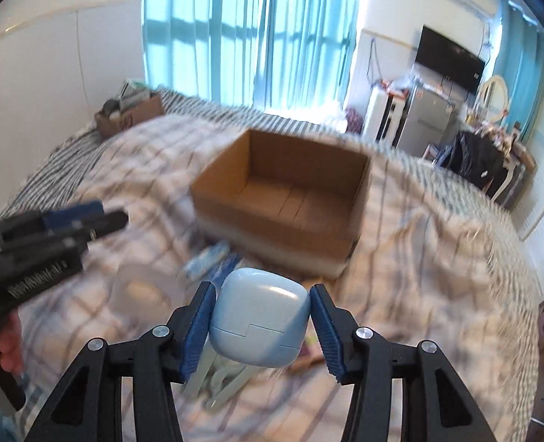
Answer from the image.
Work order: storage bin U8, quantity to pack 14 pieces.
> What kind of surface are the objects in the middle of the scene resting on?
They are resting on a rumpled, patterned cloth that looks like bedding.
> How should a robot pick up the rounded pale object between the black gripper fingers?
It should close the fingers gently and evenly on opposite sides of the object, then lift it slowly.
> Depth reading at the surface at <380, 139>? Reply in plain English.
The depth of the surface at <380, 139> is 1.78 m.
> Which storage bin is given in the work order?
The work order gives storage bin U8.
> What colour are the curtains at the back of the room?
The curtains are light blue or turquoise.
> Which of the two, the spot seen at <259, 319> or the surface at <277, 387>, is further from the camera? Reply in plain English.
Looking at the spot seen at <259, 319> and the surface at <277, 387>, the one further back is the surface at <277, 387>.
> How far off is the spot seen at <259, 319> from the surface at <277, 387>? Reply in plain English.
Straight-line distance, the surface at <277, 387> to the spot seen at <259, 319>: 0.15 m.
